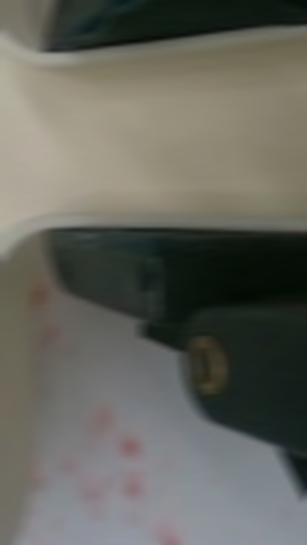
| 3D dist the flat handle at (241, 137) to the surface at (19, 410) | 2.2 inches |
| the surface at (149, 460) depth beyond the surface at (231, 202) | 2.8 inches |
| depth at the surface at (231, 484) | 6.4 inches |
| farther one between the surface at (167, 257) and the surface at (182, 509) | the surface at (182, 509) |
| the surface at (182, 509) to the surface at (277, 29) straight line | 4.8 inches |
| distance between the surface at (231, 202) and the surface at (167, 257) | 1.2 inches |
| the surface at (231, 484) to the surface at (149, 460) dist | 0.8 inches |
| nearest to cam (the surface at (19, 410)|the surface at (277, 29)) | the surface at (277, 29) |
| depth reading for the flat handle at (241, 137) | 3.7 inches |
